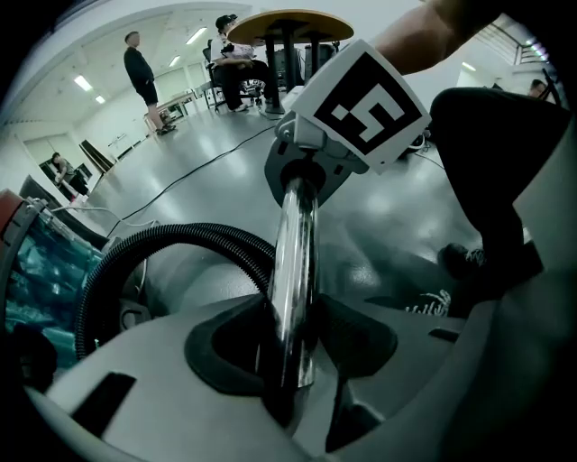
The surface at <205, 197> is at a depth of 16.5 inches.
Comparing the surface at <398, 266> with the surface at <395, 179>, the object at greater depth is the surface at <395, 179>.
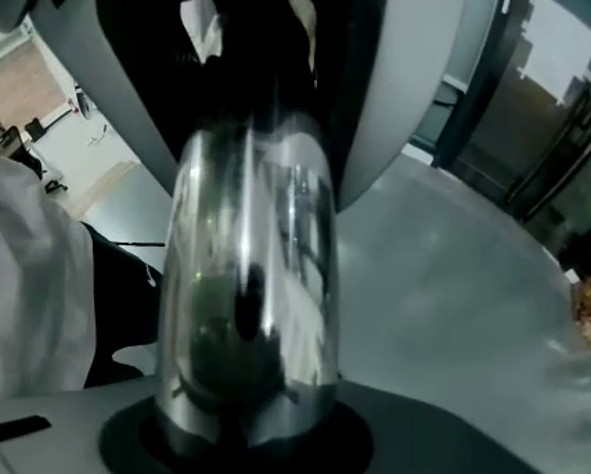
The surface at <432, 187> is at a depth of 58.9 inches.
Comparing the surface at <392, 185> with the surface at <431, 301>, the object at greater depth is the surface at <392, 185>.
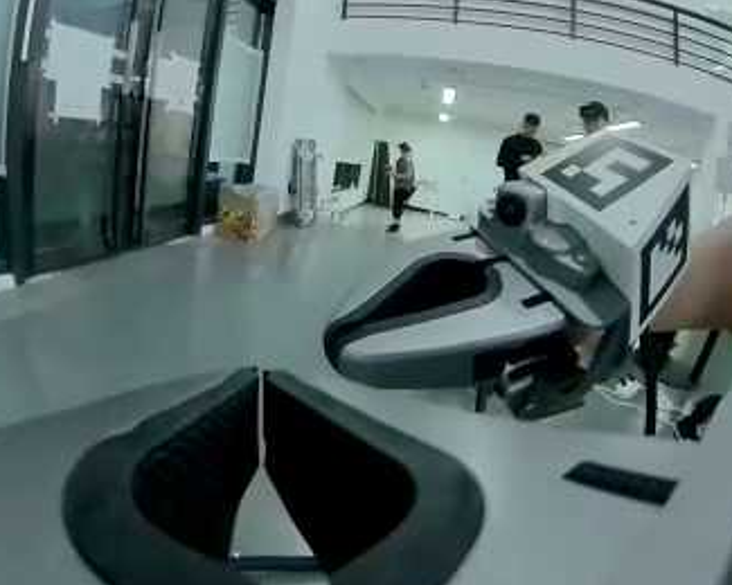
The surface at <275, 66> is at a depth of 117.3 inches.
Comparing the surface at <462, 361> with the surface at <379, 291>, the object at greater depth is the surface at <379, 291>.
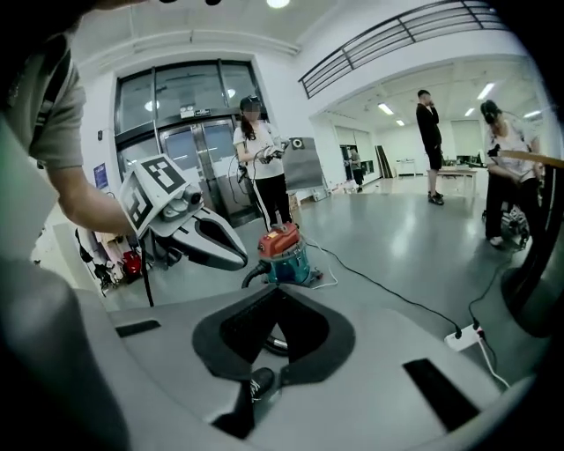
The surface at <216, 275> is at a depth of 51.5 inches.
Comparing the surface at <173, 278> with the surface at <186, 161>, the object at greater depth is the surface at <186, 161>.
